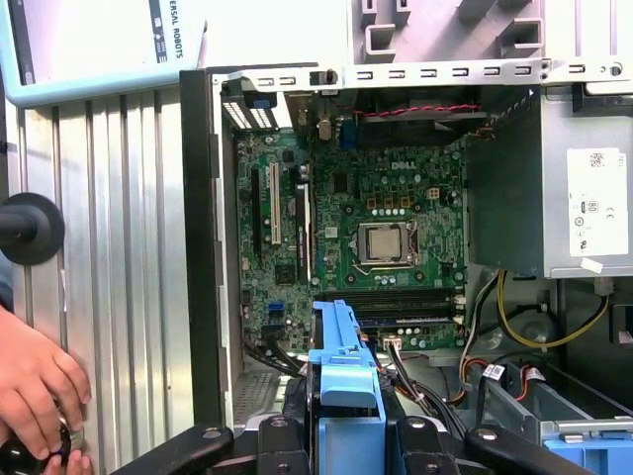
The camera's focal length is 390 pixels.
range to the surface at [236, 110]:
35 cm
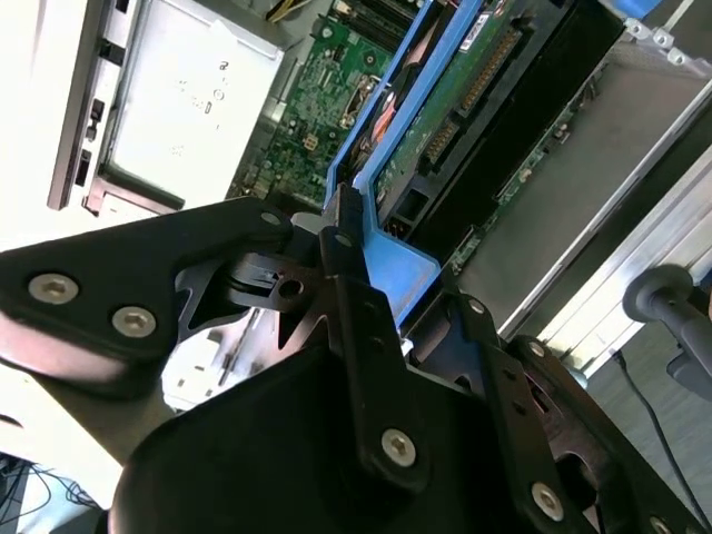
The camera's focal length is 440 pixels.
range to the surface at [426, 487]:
7 cm
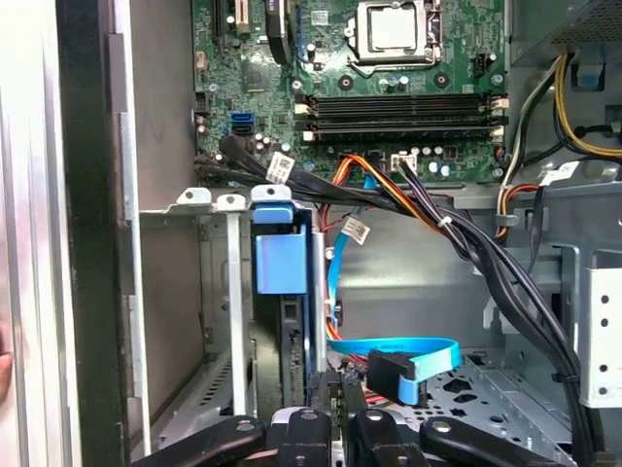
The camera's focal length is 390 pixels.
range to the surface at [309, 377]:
18 cm
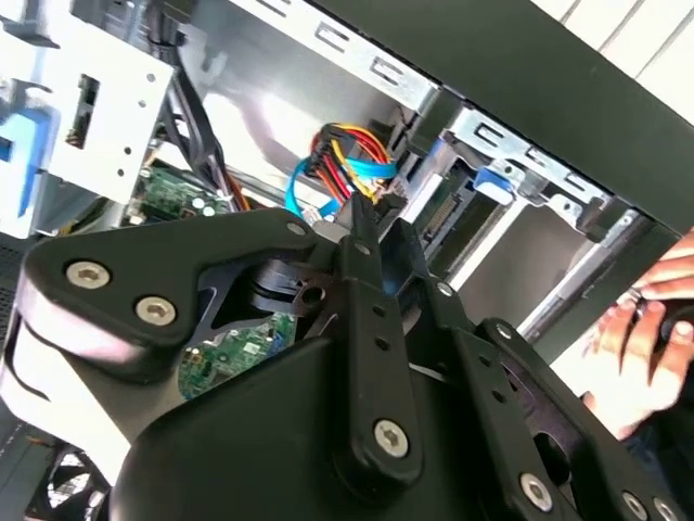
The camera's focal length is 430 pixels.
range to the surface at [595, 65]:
15 cm
